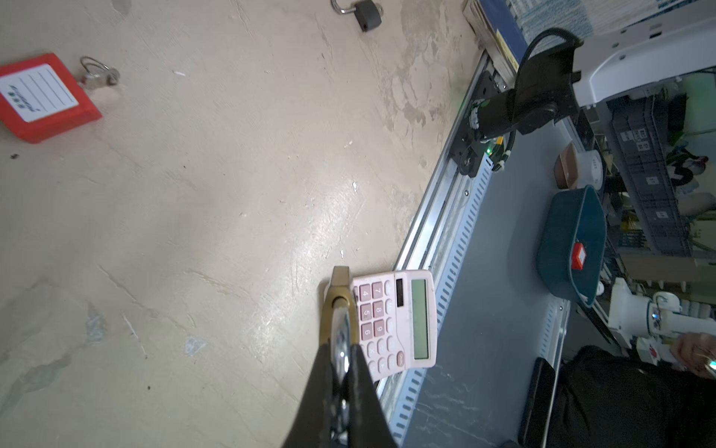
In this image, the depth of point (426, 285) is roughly 32.4 centimetres.
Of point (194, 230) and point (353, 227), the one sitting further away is point (353, 227).
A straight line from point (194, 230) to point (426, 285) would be 26.9 centimetres long.
